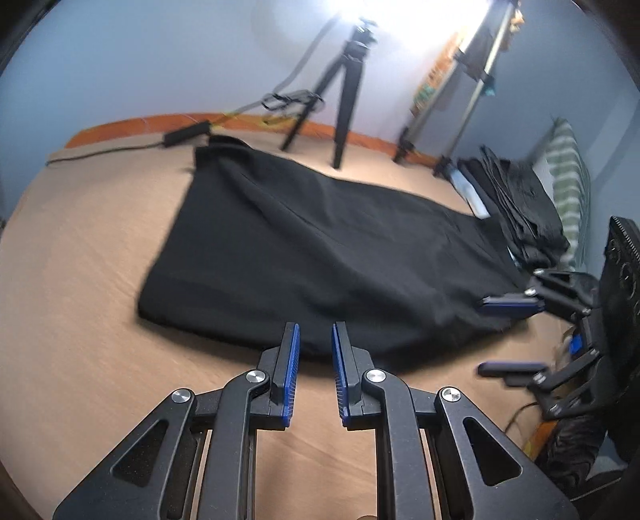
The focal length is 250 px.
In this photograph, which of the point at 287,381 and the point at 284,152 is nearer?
the point at 287,381

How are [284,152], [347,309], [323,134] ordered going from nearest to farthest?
[347,309] → [284,152] → [323,134]

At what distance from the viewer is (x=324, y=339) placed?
0.539 ft

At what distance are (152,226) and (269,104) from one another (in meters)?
0.216

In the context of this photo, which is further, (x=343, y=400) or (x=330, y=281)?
(x=330, y=281)

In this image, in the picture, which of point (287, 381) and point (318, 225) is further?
point (318, 225)

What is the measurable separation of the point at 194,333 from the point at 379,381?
0.423 feet

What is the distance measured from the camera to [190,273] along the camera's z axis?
6.78 inches

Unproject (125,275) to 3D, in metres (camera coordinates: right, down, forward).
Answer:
(-0.155, 0.008, 0.158)

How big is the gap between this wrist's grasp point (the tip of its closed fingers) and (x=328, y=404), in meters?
0.065

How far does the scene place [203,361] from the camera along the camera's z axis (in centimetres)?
14.6

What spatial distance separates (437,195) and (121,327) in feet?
1.580

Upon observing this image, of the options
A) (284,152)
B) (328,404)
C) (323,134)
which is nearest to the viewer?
(328,404)

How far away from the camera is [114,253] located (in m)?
0.163

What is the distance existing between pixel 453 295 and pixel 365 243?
0.372 ft

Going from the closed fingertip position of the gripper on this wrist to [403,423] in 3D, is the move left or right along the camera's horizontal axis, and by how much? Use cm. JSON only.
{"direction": "right", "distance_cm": 2.5}

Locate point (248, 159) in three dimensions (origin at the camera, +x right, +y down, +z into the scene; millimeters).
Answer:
(-74, -117, 247)

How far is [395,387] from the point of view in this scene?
0.232 ft

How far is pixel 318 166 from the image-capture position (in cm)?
31.9

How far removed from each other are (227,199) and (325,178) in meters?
0.127

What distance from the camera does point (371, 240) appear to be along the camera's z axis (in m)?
0.257

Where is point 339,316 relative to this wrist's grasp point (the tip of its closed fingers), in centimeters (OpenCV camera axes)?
(1.8, 0.3, 5.0)

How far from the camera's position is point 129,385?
0.117 m

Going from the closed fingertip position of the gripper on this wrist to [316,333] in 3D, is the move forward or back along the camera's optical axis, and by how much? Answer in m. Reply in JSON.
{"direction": "forward", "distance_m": 0.036}

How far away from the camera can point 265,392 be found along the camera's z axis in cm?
7.4

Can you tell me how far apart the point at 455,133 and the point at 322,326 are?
0.456 m

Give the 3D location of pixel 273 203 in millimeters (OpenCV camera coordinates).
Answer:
(-40, -58, 225)
